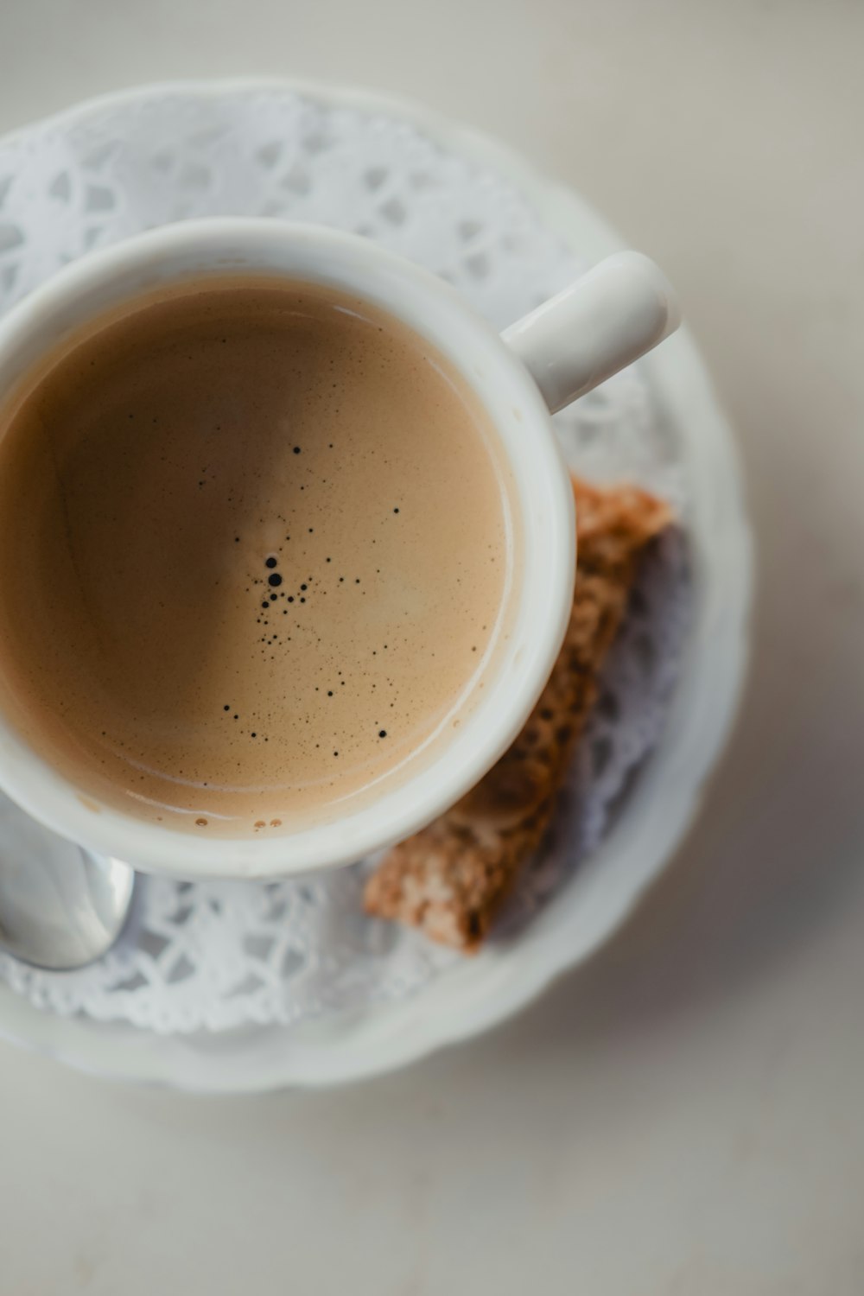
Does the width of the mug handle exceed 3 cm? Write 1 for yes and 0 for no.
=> 0
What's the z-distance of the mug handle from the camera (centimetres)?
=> 21.9
